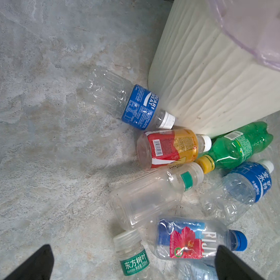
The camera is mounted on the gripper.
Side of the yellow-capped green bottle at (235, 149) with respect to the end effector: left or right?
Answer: Right
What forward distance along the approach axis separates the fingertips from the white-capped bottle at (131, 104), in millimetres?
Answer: Approx. 215mm
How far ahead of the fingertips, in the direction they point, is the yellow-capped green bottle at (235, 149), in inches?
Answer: Approx. 8.5in
